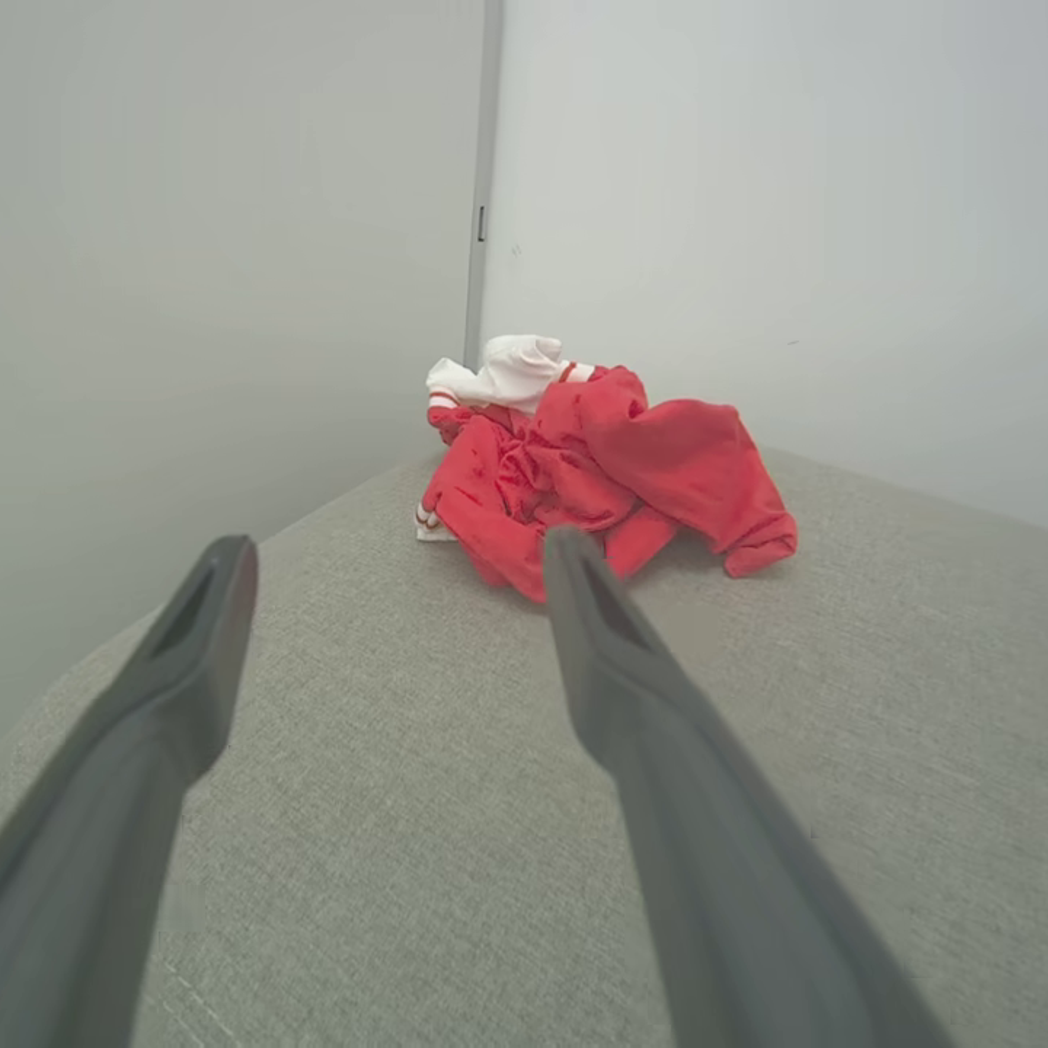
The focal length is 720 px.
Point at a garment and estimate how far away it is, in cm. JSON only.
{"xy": [598, 465], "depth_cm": 34.0}
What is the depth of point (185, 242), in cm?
51.6
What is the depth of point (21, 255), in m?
0.43
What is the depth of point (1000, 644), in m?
0.31
